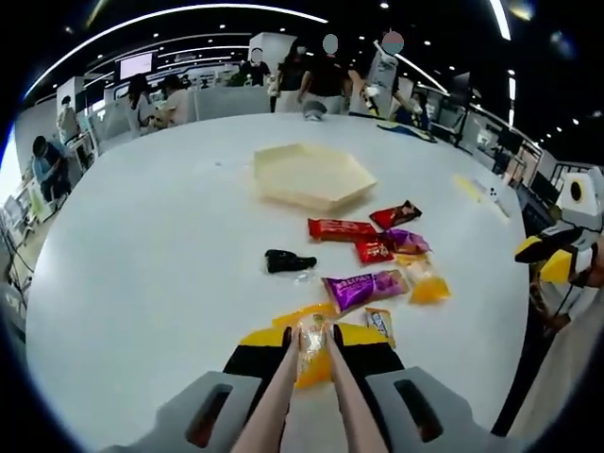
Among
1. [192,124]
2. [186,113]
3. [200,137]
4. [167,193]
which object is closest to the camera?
[167,193]

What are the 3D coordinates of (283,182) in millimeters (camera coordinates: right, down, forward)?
(-39, -80, 315)

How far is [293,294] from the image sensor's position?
0.179 meters

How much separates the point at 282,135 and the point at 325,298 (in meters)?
0.521

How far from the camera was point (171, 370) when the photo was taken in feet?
0.338

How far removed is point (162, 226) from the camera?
21.8 cm

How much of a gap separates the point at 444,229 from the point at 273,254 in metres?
0.291

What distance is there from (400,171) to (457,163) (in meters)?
0.619

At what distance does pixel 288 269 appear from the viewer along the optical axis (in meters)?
0.197

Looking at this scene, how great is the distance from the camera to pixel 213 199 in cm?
27.3

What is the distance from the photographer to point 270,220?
0.827 feet

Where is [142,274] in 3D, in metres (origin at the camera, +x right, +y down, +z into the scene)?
(-0.181, 0.046, 0.161)

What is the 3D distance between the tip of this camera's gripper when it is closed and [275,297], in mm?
57

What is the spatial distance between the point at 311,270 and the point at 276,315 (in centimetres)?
6.1

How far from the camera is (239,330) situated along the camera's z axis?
144 millimetres

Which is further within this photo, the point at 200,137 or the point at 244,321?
the point at 200,137

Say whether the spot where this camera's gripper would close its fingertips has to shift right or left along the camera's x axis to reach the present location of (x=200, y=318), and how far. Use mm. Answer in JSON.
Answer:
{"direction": "left", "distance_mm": 91}

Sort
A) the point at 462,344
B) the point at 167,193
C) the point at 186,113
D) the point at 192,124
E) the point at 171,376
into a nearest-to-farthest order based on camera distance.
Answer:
the point at 171,376
the point at 462,344
the point at 167,193
the point at 192,124
the point at 186,113

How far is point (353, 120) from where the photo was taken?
0.991 metres

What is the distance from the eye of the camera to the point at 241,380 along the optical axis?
0.174 ft

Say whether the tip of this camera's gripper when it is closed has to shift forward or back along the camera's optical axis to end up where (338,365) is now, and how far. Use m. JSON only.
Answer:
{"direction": "back", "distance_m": 0.059}

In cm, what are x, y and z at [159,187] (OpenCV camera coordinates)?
(-27.2, -8.2, 28.5)

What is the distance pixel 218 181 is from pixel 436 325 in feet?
1.224

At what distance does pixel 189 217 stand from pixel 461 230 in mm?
460

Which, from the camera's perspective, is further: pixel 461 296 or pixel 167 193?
pixel 167 193

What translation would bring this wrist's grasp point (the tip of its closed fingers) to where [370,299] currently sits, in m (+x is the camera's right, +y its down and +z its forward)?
(0.063, 0.015, 0.055)

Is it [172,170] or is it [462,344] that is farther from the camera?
[172,170]
